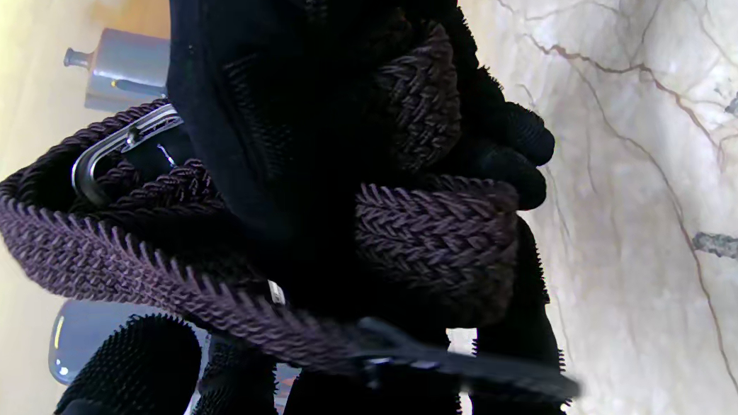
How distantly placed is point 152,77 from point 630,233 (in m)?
0.454

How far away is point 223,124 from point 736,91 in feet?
0.665

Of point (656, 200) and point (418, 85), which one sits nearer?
point (418, 85)

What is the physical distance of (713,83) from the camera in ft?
0.588

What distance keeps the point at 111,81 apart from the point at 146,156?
1.341 ft

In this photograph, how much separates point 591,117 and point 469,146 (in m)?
0.171

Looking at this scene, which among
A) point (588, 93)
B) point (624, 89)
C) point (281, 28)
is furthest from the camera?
point (588, 93)

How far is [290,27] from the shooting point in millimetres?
70

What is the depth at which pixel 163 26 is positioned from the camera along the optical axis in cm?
42.9

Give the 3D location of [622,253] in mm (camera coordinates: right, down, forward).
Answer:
(131, 24, 216)

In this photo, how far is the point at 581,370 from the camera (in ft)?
0.772

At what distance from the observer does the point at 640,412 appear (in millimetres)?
195

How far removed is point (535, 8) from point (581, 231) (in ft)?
0.627

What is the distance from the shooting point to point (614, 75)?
0.236 m

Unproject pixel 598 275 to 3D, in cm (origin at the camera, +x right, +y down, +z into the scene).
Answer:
(12.7, 3.8, 23.1)

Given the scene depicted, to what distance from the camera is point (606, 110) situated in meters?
0.239

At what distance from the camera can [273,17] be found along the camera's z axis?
68 millimetres

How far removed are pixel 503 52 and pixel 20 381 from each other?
0.536 metres

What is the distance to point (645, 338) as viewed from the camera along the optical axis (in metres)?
0.198

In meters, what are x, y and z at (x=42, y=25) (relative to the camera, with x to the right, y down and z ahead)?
(-0.358, -0.200, 0.388)

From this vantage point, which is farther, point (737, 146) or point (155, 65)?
point (155, 65)

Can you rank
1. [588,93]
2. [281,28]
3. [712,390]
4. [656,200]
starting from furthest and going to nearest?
[588,93], [656,200], [712,390], [281,28]

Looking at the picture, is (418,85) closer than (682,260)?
Yes
